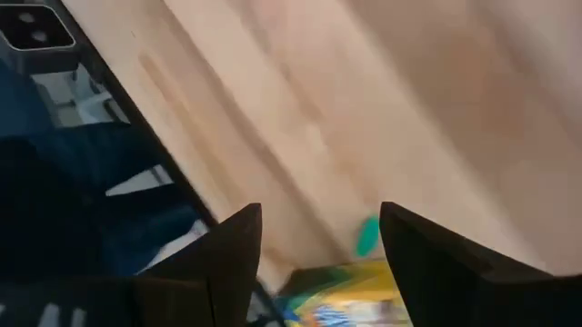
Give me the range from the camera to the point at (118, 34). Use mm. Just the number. 221
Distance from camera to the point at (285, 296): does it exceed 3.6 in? Yes.
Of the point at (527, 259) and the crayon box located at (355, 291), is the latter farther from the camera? Yes.
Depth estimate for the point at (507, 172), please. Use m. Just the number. 0.124
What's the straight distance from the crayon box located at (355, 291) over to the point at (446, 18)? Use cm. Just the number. 14.9
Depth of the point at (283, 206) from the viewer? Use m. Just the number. 0.200
